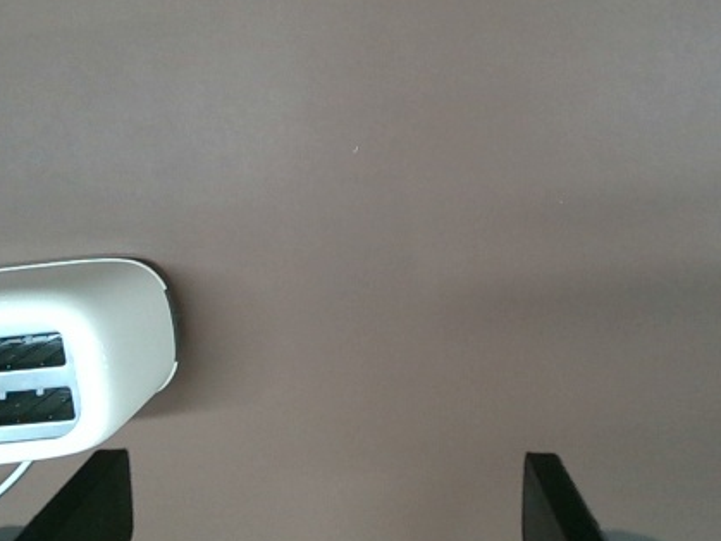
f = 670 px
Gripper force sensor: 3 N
### In terms of depth, which comes first from the camera: the point at (14, 459) or the table located at (320, 534)?
The point at (14, 459)

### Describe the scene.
A white two-slot toaster sits at the left edge of the view on a plain, brownish-grey surface. Two dark gripper fingers show at the bottom, and the rest of the surface is almost bare.

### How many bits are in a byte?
Eight bits

### What's the camera depth reading for the point at (644, 329)? Answer in mm.
About 640 mm

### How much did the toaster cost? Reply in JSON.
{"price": null, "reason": "can't tell from the photo"}

### For this image, determine the depth of the point at (419, 49). Answer in mm.
About 604 mm

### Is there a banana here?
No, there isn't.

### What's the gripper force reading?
The gripper force reading is 3 N.

